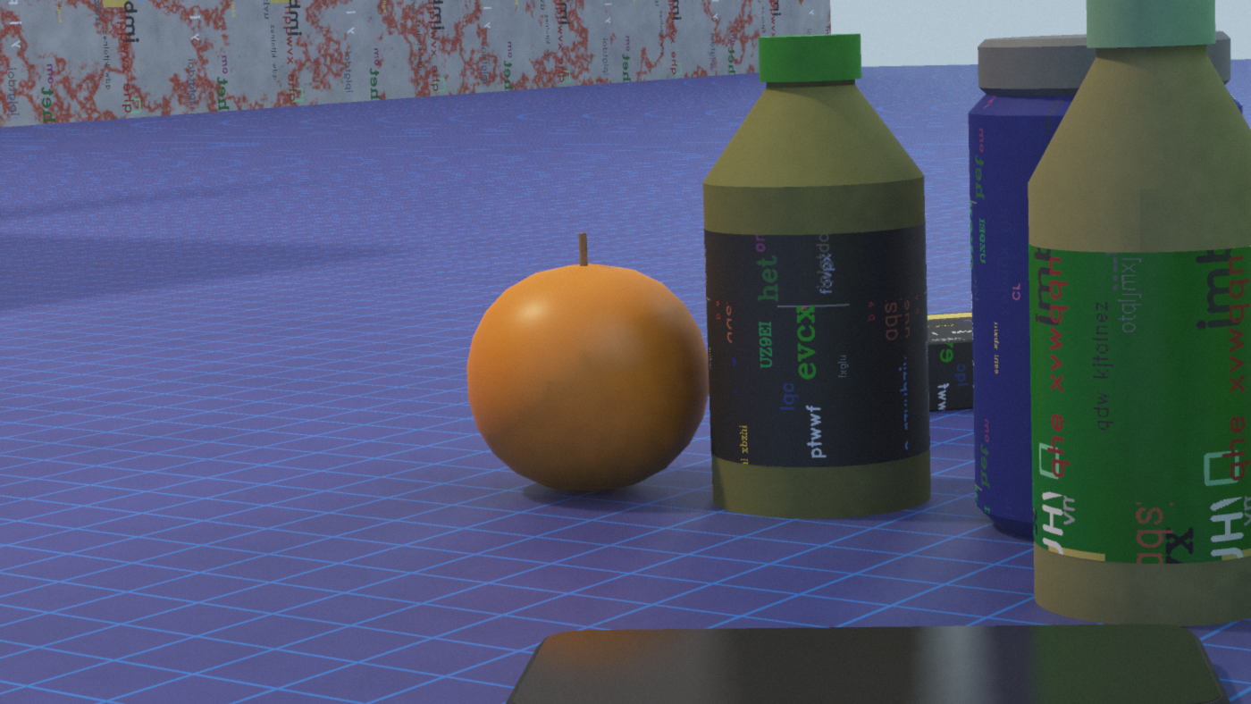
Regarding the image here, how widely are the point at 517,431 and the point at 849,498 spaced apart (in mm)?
103

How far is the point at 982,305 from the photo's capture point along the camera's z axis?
707 millimetres

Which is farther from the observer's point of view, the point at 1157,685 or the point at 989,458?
the point at 989,458

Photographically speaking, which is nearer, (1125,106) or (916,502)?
(1125,106)

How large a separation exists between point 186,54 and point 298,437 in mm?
3630

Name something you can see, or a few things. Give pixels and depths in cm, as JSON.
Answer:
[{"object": "bottle", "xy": [816, 297], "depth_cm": 73.6}]

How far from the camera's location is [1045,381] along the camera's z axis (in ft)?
2.019

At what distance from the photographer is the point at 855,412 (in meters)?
0.742

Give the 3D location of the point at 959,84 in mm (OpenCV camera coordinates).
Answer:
(586, -470, 4543)

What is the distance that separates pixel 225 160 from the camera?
2866 millimetres

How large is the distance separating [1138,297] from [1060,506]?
2.17 inches

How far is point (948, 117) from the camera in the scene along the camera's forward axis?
3.273 meters

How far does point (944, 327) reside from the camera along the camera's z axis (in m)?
0.968

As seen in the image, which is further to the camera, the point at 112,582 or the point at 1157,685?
the point at 112,582

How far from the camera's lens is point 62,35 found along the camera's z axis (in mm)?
4234

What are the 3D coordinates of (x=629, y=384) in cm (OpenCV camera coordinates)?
(0.1, 1.0, 76.7)

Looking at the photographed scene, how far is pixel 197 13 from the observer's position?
14.683 ft

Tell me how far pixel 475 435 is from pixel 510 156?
1.828 metres
